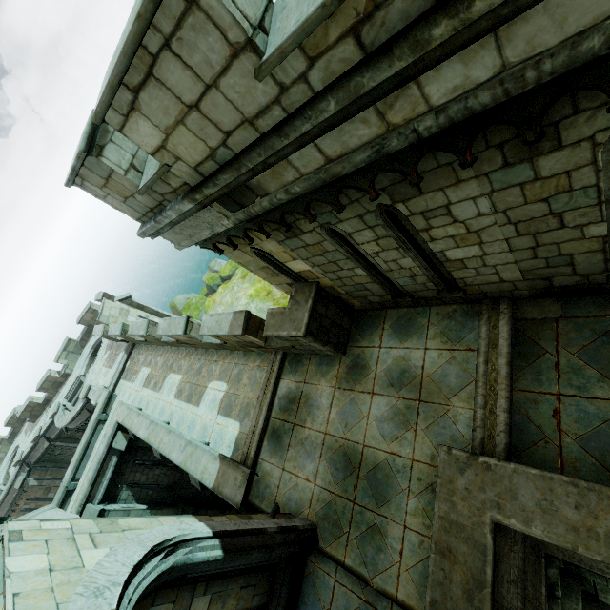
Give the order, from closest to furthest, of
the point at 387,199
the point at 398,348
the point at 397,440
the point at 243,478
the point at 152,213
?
the point at 387,199 → the point at 152,213 → the point at 397,440 → the point at 398,348 → the point at 243,478

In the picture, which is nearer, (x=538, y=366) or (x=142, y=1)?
(x=142, y=1)

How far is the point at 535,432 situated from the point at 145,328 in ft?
43.4

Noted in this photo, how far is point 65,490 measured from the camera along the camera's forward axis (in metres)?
15.3

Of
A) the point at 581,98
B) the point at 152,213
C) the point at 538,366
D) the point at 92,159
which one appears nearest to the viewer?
the point at 581,98

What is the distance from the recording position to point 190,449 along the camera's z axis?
364 inches

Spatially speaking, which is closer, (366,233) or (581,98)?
(581,98)

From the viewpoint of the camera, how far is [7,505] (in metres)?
24.4

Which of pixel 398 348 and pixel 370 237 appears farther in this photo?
pixel 398 348

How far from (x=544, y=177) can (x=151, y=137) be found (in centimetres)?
422

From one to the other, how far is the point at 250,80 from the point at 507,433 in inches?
216

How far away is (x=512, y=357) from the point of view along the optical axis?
4.95 m

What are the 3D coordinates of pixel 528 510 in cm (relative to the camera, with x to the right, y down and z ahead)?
(266, 244, 362)

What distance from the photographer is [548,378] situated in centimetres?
454

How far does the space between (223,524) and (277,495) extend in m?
2.31

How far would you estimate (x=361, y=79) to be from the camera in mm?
2234

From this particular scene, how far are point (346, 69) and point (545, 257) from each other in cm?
358

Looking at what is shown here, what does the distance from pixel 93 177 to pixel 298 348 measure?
17.2ft

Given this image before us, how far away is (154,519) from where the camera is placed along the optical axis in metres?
4.50

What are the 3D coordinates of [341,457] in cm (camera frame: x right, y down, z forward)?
(74, 308, 618)

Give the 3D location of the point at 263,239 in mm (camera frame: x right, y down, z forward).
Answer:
(-755, -1188, 5551)

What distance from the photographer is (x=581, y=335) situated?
4.48 metres

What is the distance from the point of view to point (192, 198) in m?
4.19
